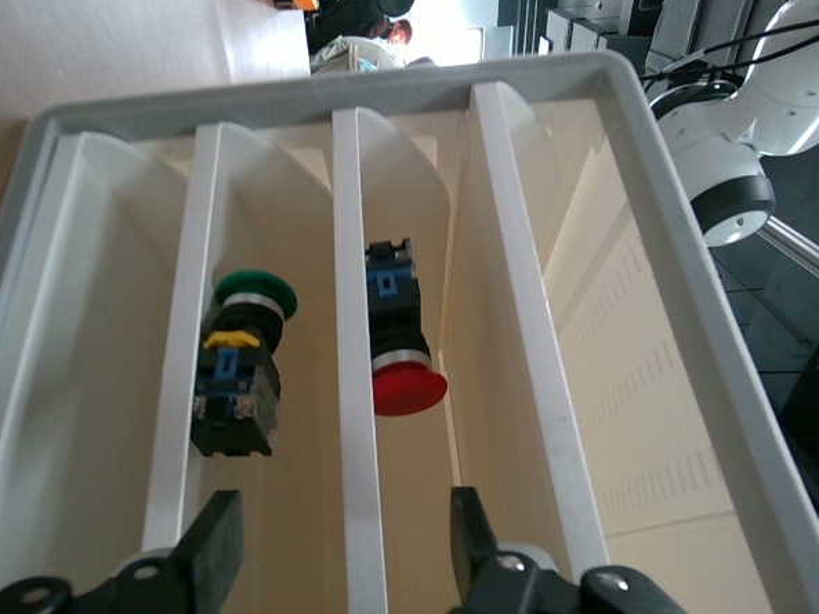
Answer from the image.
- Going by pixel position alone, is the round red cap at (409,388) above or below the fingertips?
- above
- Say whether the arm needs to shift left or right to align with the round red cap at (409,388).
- right
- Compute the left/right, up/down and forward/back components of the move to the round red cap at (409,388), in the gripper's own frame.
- 2.2 centimetres right; 2.6 centimetres up; 5.8 centimetres forward
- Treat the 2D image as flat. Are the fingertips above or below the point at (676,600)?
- above
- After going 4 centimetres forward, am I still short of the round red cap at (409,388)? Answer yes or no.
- yes
